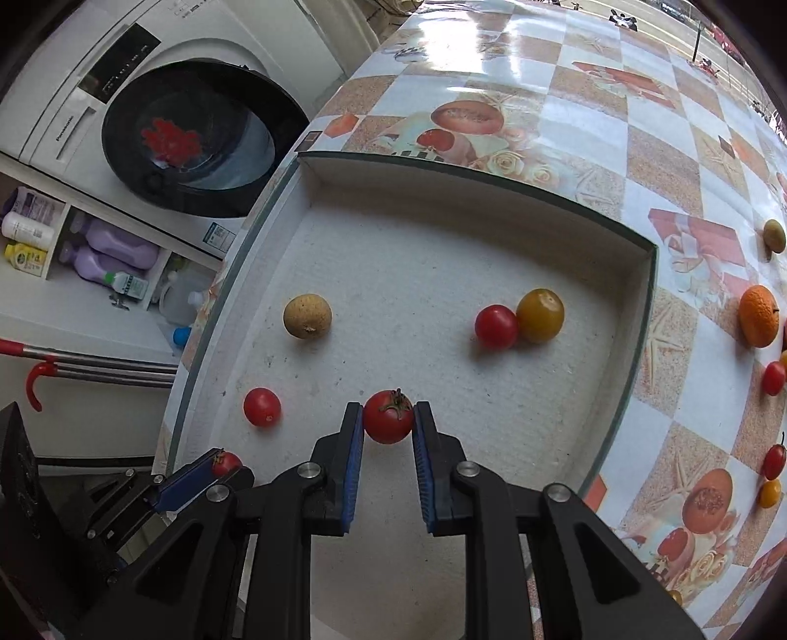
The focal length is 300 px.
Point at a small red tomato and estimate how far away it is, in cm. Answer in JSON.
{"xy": [496, 326], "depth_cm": 12.2}
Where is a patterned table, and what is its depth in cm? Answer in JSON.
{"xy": [590, 123], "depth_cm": 13.5}
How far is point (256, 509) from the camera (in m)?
0.07
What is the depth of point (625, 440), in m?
0.11
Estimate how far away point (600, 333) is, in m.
0.12
